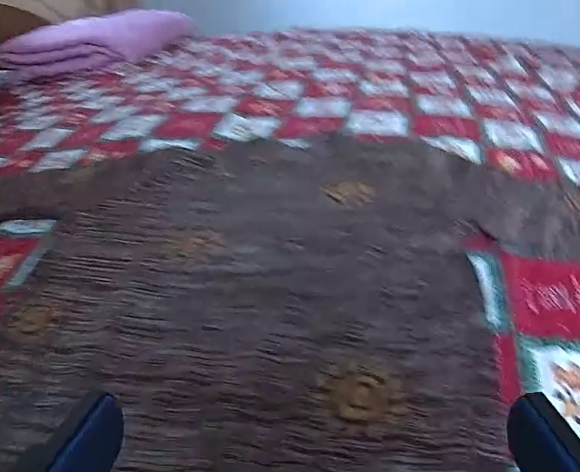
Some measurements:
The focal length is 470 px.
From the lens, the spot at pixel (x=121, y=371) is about 30.3 centimetres away.
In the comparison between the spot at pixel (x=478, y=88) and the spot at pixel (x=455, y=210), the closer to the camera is the spot at pixel (x=455, y=210).
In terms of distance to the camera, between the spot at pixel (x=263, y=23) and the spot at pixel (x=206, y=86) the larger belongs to the spot at pixel (x=263, y=23).
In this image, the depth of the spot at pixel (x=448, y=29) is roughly 206.2 centimetres.
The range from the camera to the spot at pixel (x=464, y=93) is 76.3 centimetres.
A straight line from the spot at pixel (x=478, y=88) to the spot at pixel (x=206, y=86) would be 53.8 centimetres long.
